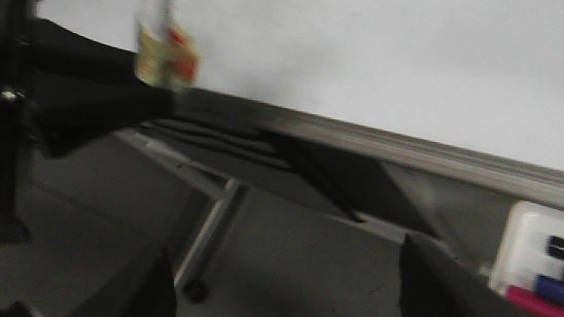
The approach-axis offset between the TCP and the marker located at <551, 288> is 0.201 metres.
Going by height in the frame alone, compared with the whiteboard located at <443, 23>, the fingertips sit lower.
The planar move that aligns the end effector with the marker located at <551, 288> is 0.193 metres to the right and 0.157 metres down.
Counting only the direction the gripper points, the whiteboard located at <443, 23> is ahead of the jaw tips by 0.157 metres.
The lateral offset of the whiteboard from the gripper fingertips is 0.081 metres to the right.
